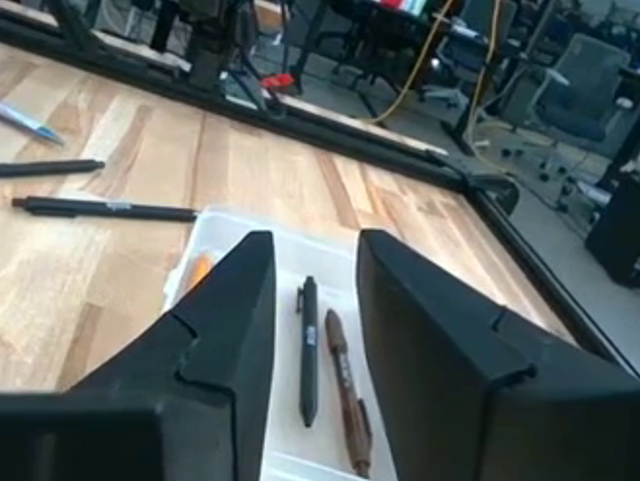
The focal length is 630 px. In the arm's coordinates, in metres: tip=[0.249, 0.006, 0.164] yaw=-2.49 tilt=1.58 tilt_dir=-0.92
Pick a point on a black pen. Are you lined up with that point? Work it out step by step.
Black pen: pixel (308, 308)
Where the gripper would land, going straight down: below the picture
Error right in the picture ~ 0.076 m
Error up in the picture ~ 0.276 m
Picture right, in the arm's axes = (cos(yaw), sin(yaw)) = (cos(-2.49), sin(-2.49)) = (-0.795, -0.606)
Picture up, in the arm's axes = (-sin(yaw), cos(yaw)) = (0.606, -0.795)
Move = error right * picture right + error up * picture up = 0.076 * (-0.795, -0.606) + 0.276 * (0.606, -0.795) = (0.107, -0.265) m
New position = tip + move = (0.249, 0.006) + (0.107, -0.265) = (0.356, -0.259) m
Distance to move = sqrt(0.107**2 + (-0.265)**2) = 0.286 m
Lined up (within 0.02 m)? 0.286 >= 0.02, so no
